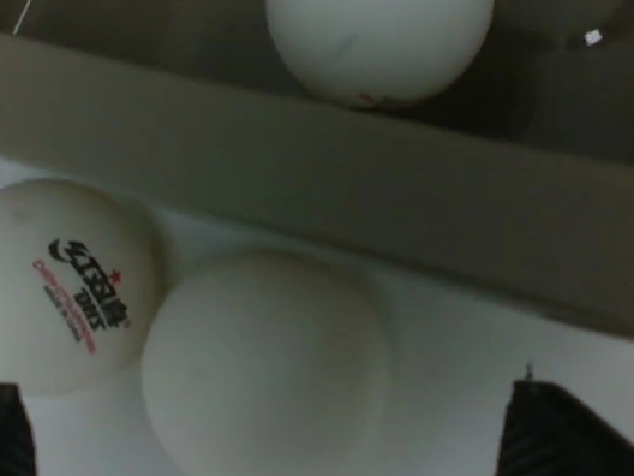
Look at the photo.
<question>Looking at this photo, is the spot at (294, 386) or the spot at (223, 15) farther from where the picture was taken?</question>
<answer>spot at (223, 15)</answer>
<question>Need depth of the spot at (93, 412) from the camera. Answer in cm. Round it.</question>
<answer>21</answer>
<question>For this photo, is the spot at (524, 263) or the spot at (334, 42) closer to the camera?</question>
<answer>spot at (524, 263)</answer>
